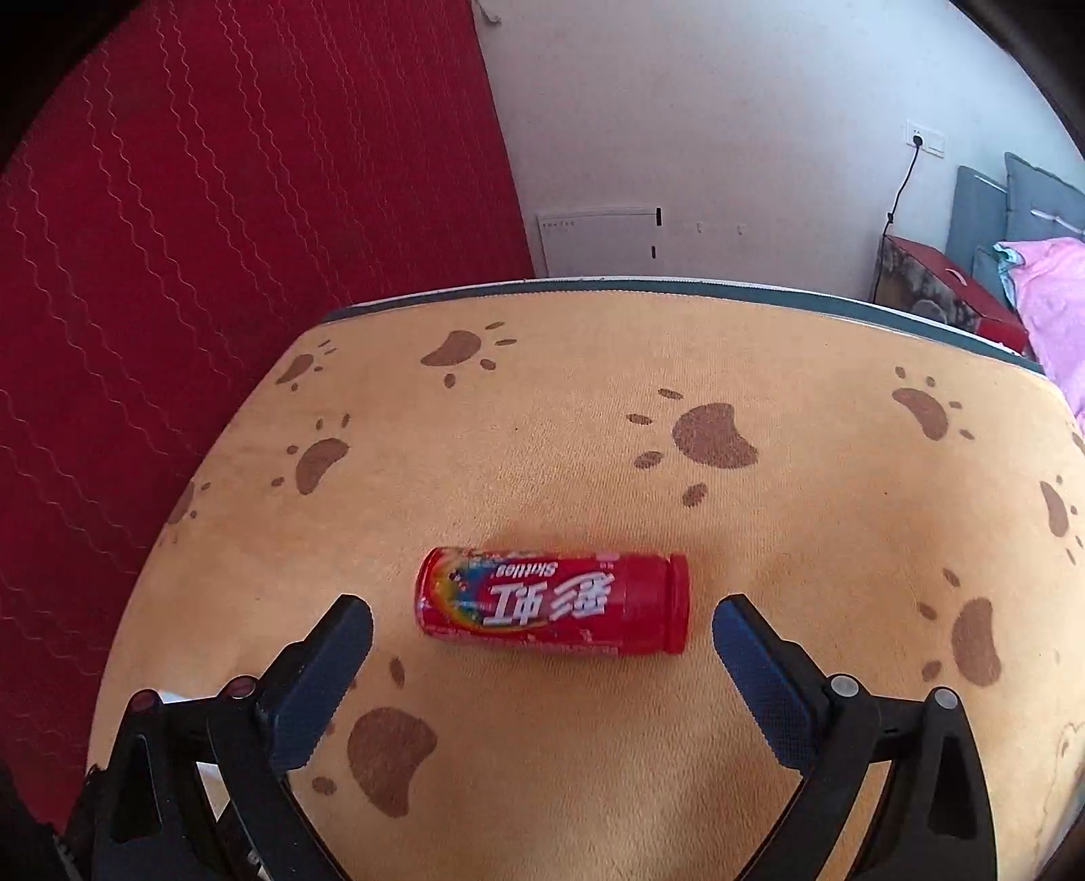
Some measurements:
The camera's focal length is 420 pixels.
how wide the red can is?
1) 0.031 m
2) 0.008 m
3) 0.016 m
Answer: 1
